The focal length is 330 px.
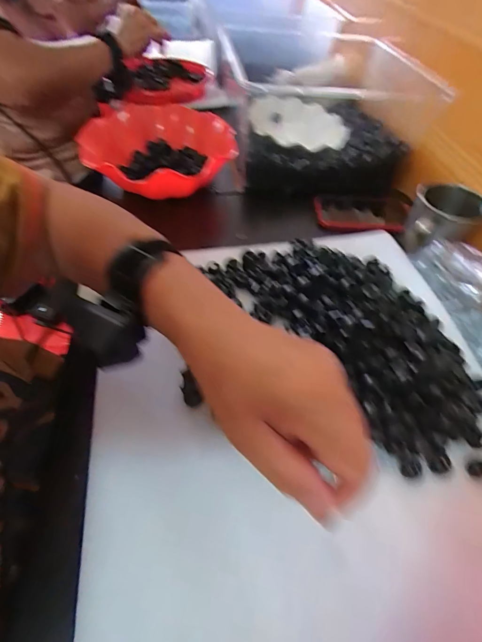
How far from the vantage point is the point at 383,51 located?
55.7 centimetres

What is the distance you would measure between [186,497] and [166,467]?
0.03 m

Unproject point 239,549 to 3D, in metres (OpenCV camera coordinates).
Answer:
(-0.001, 0.177, 0.252)

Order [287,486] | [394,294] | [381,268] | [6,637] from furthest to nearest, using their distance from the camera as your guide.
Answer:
[381,268] > [394,294] > [6,637] > [287,486]

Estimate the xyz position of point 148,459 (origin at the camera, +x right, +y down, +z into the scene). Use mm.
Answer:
(-79, 119, 281)

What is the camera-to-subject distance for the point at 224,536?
257mm

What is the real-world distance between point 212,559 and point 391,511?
14.3 centimetres

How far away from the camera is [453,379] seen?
29.4 centimetres

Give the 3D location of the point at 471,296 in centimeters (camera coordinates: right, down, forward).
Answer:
(23.8, -2.5, 33.7)

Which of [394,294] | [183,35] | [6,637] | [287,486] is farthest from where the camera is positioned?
[183,35]

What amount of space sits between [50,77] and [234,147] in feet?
1.32

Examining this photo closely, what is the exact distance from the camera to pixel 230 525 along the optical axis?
0.26 m

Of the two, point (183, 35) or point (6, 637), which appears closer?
point (6, 637)

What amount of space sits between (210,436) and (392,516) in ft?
0.51

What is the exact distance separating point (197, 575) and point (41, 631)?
0.10m

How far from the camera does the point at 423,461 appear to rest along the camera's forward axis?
270 millimetres

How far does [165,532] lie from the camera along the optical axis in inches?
10.11

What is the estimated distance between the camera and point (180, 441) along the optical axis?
28.9cm

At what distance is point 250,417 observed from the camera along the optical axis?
0.17 m

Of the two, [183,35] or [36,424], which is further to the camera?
[183,35]

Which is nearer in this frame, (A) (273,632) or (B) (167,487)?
(A) (273,632)

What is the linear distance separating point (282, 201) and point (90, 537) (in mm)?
494

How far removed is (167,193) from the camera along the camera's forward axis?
18.40 inches
